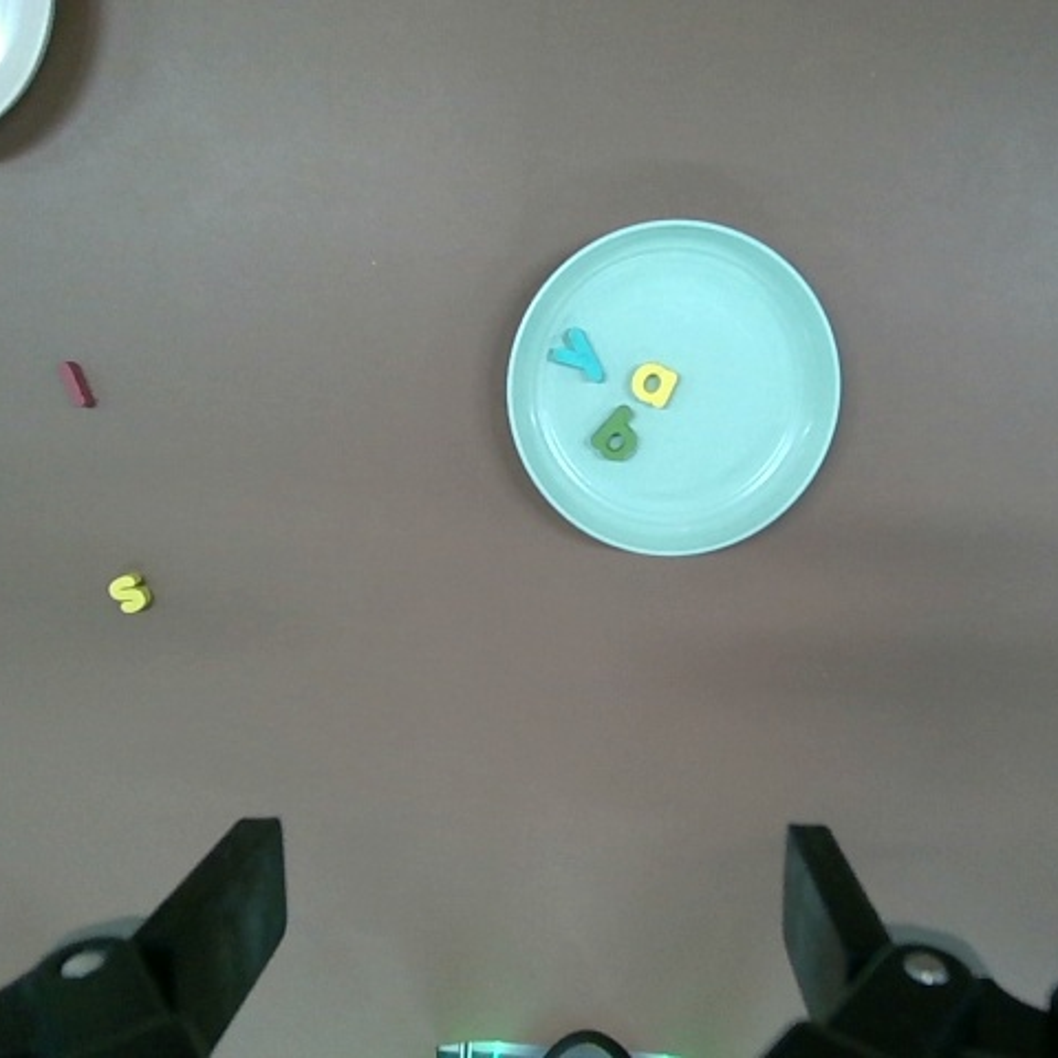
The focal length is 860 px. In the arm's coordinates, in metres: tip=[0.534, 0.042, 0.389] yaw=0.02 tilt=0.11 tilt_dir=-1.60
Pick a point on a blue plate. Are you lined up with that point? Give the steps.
Blue plate: pixel (697, 298)
Spot straight below the gripper: (577, 491)
Gap right in the image ≈ 0.074 m
Gap up in the image ≈ 0.117 m
Image right, in the arm's axes = (cos(yaw), sin(yaw)) = (cos(0.02), sin(0.02)) = (1.000, 0.020)
Image up, in the arm's axes = (-sin(yaw), cos(yaw)) = (-0.020, 1.000)
Move = gap right · image right + gap up · image up = 0.074 · (1.000, 0.020) + 0.117 · (-0.020, 1.000) = (0.072, 0.118) m
New position = tip + move = (0.534, 0.042) + (0.072, 0.118) = (0.606, 0.160) m
Distance to move = √(0.072² + 0.118²) = 0.138 m
Lined up (within 0.02 m)? 0.138 ≥ 0.02, so no
